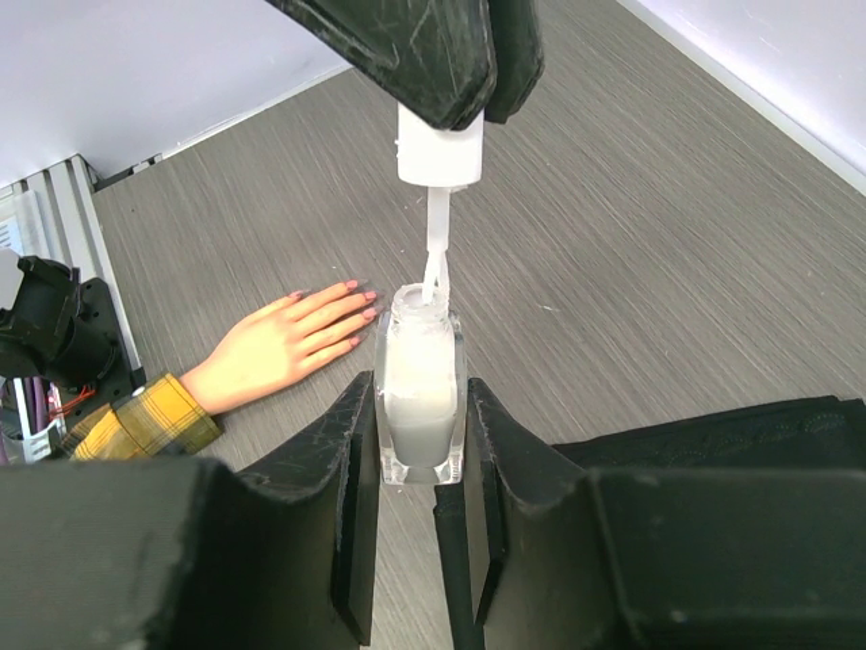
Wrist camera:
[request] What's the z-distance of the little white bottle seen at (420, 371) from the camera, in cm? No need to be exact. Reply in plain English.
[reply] From where the picture was taken, the little white bottle seen at (420, 371) is about 11 centimetres away.
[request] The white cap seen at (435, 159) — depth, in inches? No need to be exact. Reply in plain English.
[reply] The camera is separated from the white cap seen at (435, 159) by 4 inches.
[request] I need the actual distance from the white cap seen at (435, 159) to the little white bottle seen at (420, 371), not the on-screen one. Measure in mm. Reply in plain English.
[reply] The vector from the white cap seen at (435, 159) to the little white bottle seen at (420, 371) has a length of 44 millimetres.
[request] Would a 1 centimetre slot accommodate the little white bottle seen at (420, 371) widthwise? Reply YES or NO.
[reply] NO.
